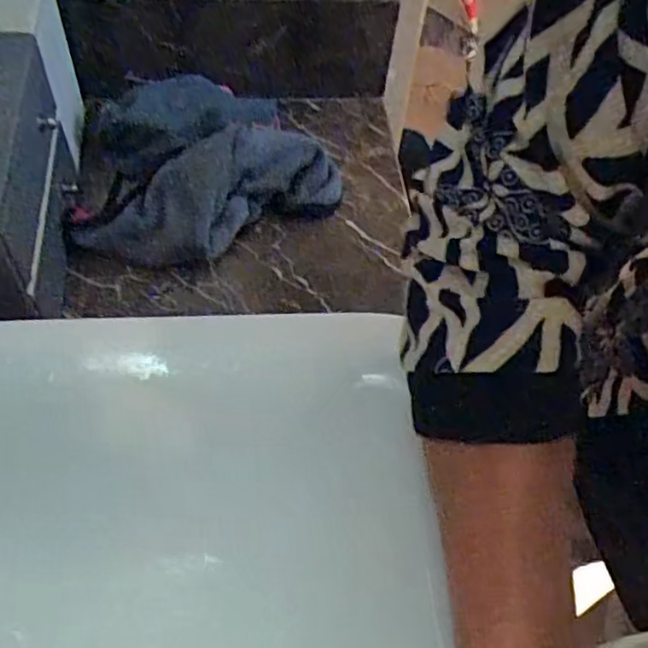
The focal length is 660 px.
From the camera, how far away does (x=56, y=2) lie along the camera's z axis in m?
0.516

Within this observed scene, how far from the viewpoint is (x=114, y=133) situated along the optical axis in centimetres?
53.1

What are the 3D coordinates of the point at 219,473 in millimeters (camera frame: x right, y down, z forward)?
(-59, 84, 372)

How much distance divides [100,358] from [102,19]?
1.097ft

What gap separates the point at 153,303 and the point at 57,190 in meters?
0.109

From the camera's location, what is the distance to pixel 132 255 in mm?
504

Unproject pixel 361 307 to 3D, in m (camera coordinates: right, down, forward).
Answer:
(0.029, -0.013, 0.520)

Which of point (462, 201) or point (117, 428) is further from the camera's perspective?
point (117, 428)

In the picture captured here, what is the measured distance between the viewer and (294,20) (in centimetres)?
56.7

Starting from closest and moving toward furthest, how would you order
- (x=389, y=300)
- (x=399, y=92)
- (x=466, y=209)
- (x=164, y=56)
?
(x=466, y=209)
(x=389, y=300)
(x=164, y=56)
(x=399, y=92)

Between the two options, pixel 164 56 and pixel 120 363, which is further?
pixel 164 56

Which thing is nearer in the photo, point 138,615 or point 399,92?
point 138,615

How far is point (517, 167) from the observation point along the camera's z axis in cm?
20.9

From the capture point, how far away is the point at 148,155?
0.532 m

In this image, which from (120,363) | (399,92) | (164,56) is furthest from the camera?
(399,92)

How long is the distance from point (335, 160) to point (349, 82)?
0.095 m

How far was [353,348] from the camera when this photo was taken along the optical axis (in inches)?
14.68

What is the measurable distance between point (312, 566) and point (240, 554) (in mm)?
42

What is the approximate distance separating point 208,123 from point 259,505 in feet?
1.044

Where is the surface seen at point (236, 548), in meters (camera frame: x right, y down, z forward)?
(-0.050, 0.128, 0.376)

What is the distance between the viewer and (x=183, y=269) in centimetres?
50.8

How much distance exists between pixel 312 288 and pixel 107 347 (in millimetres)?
203

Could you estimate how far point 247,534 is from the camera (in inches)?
14.85
